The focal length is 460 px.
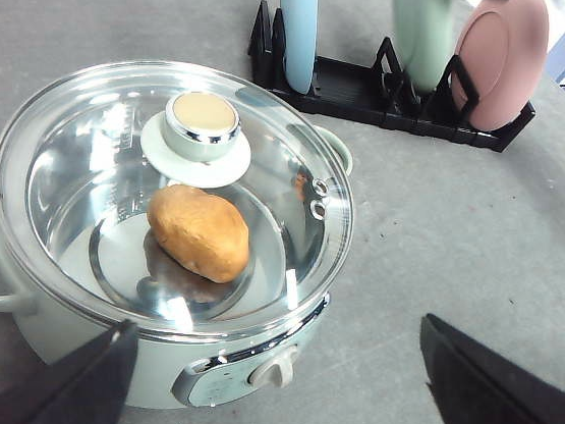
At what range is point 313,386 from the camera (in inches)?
15.90

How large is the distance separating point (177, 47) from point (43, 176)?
0.392 metres

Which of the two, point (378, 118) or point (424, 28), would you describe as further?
point (378, 118)

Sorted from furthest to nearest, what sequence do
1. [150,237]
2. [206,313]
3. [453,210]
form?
[453,210], [150,237], [206,313]

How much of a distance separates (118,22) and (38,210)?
0.433 meters

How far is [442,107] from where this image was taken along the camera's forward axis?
71.8 centimetres

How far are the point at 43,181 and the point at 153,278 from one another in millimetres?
112

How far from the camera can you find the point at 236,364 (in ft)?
0.912

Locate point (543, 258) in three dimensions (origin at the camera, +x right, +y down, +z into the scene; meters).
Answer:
(0.340, 0.061, 0.604)

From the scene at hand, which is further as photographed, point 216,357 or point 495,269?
point 495,269

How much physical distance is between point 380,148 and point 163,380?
0.463 metres

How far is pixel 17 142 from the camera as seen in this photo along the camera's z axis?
0.302m

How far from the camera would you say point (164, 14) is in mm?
695

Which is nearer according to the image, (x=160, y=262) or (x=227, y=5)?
(x=160, y=262)

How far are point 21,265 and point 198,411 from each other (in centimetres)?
18.4

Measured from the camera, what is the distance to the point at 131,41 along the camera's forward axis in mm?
632

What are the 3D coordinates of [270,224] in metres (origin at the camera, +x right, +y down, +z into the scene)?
(-0.011, 0.012, 0.432)

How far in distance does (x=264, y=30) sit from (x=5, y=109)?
12.99 inches

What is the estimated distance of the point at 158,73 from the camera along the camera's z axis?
1.228 ft

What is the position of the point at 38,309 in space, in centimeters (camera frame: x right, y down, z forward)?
(-14.0, 5.6, 26.8)

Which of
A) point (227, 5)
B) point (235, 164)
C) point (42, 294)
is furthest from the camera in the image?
point (227, 5)

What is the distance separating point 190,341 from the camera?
0.838 ft

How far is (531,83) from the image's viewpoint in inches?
23.36
